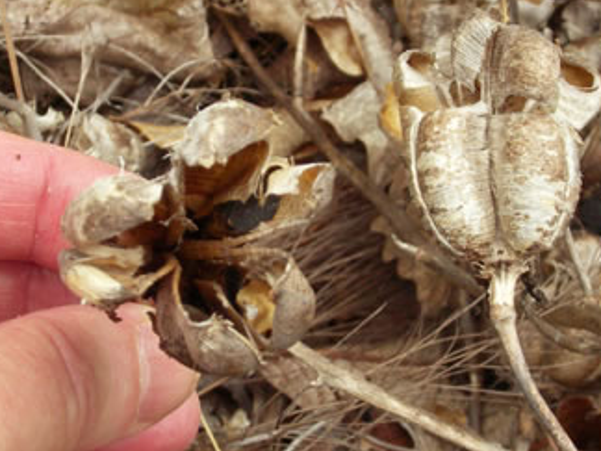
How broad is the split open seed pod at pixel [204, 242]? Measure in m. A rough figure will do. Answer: about 0.04 m
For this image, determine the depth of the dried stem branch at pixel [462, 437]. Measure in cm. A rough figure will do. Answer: about 27 cm
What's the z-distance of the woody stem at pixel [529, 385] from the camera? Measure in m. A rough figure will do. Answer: about 0.25 m
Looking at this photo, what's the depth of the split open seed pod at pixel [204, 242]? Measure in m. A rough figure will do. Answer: about 0.23 m
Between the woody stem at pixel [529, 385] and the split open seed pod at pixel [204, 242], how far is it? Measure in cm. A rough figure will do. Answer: about 6 cm
